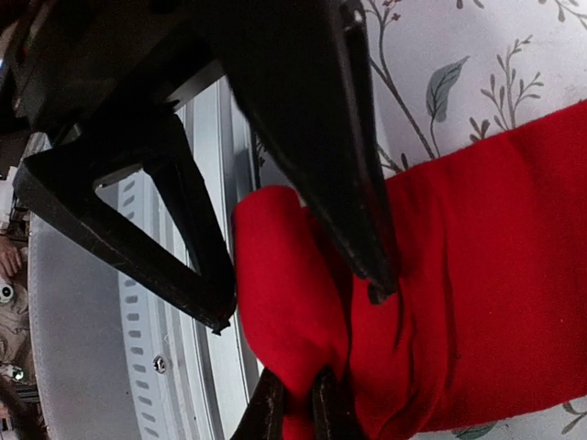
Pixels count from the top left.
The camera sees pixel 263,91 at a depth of 4.1 cm.
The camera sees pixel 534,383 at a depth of 6.4 cm.
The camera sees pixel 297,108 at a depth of 4.3 cm.
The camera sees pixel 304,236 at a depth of 9.3 cm.
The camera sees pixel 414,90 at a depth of 10.0 cm.
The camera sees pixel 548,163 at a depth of 7.1 cm.
